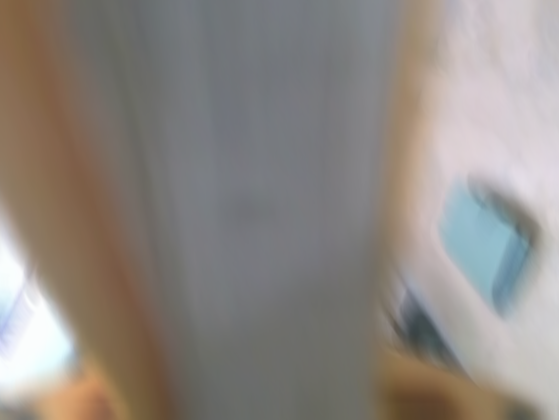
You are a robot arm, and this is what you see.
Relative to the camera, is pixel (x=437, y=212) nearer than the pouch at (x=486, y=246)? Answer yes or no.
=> No.
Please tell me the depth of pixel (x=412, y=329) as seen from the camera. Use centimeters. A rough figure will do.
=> Roughly 57 cm.
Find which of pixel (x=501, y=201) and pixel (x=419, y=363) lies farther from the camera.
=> Pixel (x=501, y=201) is the more distant one.
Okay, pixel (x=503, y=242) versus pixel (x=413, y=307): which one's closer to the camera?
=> Pixel (x=503, y=242) is in front.
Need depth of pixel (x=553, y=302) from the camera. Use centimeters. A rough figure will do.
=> 38 cm, roughly.
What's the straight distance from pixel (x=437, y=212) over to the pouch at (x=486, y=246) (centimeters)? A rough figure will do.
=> My estimate is 14 cm.
